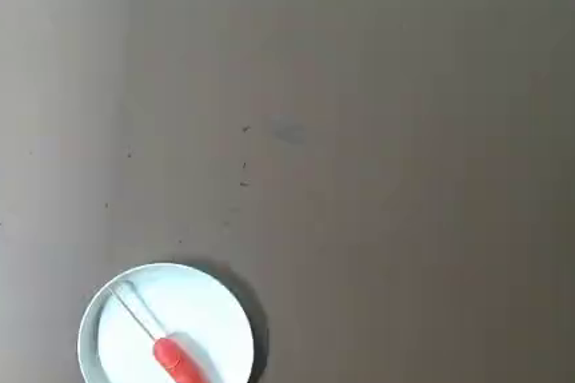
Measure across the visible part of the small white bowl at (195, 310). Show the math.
Actual size ≈ 18.4 cm
Edges: (78, 348), (252, 348)
Size in pixels = 252 − 78 = 174 px
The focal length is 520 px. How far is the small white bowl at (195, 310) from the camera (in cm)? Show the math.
Distance = focal length × actual size / size in pixels = 520 × 18.4 / 174 = 55.0 cm
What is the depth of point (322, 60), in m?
0.514
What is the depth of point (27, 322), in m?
0.555
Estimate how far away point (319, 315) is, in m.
0.549
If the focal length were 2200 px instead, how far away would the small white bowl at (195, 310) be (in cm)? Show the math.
Distance = focal length × actual size / size in pixels = 2200 × 18.4 / 174 = 232.6 cm
